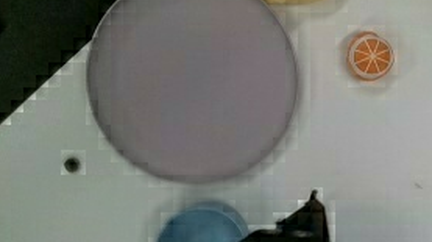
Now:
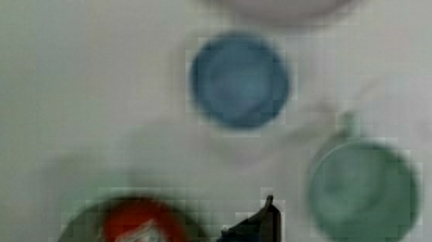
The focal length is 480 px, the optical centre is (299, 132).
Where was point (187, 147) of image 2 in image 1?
[227, 31]
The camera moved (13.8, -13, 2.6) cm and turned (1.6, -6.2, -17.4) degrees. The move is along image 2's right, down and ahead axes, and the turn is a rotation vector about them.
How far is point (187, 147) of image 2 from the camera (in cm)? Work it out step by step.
In image 1: (227, 31)
Lens distortion: small
Corrected for the turn = (227, 31) rotated by (-1.6, 6.2, 17.4) degrees = (310, 36)
Parallax in x = 310 - 187 = 123 px
Pixels from centre = 310 - 299 = 11 px
Depth = (focal length * move right - pixels from centre * move ahead) / parallax = (480 * 13.8 - 11 * 2.6) / 123 = (6624 - 28.6) / 123 = 6595.4 / 123 = 53.6 cm
